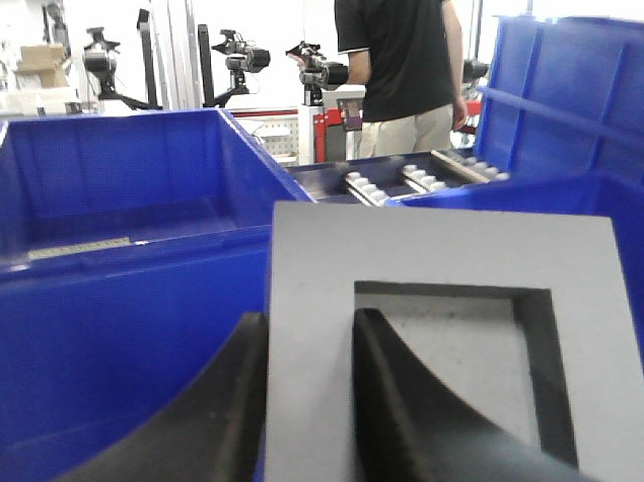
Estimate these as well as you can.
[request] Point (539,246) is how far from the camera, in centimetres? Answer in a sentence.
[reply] The depth of point (539,246) is 13.2 cm.
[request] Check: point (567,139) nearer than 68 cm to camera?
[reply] no
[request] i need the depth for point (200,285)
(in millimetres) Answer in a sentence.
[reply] The z-distance from the camera to point (200,285) is 455 mm.
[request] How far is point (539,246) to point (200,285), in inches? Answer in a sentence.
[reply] Going straight from point (539,246) to point (200,285) covers 14.3 in.
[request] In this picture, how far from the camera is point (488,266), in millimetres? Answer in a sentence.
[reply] The estimated depth of point (488,266) from the camera is 129 mm.
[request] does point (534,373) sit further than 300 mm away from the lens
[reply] no
